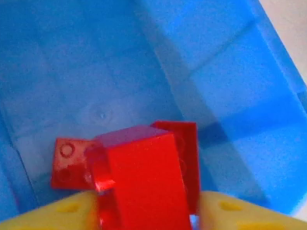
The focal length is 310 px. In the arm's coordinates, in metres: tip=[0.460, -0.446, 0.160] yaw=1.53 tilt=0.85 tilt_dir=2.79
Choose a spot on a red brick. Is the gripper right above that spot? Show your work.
Red brick: pixel (140, 173)
Where the gripper would land: (148, 207)
Error right in the picture ≈ -0.006 m
Error up in the picture ≈ 0.009 m
Picture right, in the arm's axes = (cos(yaw), sin(yaw)) = (cos(1.53), sin(1.53)) = (0.041, 0.999)
Picture up, in the arm's axes = (-sin(yaw), cos(yaw)) = (-0.999, 0.041)
Move = error right × picture right + error up × picture up = -0.006 × (0.041, 0.999) + 0.009 × (-0.999, 0.041) = (-0.009, -0.006) m
New position = tip + move = (0.460, -0.446) + (-0.009, -0.006) = (0.451, -0.452) m
Distance to move = √((-0.009)² + (-0.006)²) = 0.011 m
Lined up (within 0.02 m)? 0.011 < 0.02, so yes
